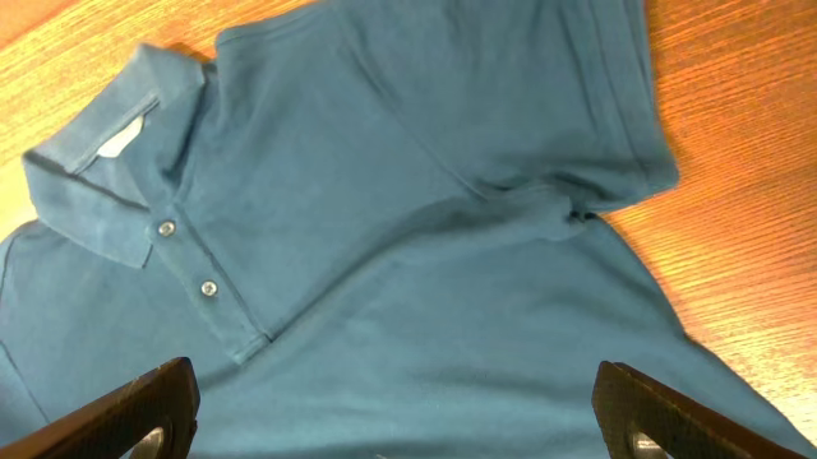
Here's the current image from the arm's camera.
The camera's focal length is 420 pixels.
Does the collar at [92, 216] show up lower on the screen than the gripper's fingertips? No
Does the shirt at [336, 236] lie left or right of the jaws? Left
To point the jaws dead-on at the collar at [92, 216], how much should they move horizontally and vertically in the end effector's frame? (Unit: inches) 10.3 in to the left, 2.4 in down
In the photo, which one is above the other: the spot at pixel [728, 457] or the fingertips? The fingertips
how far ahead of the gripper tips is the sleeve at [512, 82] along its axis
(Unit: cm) 22.3 cm
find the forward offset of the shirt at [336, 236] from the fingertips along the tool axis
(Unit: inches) 8.1 in
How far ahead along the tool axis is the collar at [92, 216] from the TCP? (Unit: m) 0.242 m
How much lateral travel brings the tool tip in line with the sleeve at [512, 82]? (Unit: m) 0.071 m to the right
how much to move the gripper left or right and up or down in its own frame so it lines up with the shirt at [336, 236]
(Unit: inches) 2.0 in to the left, 2.4 in down
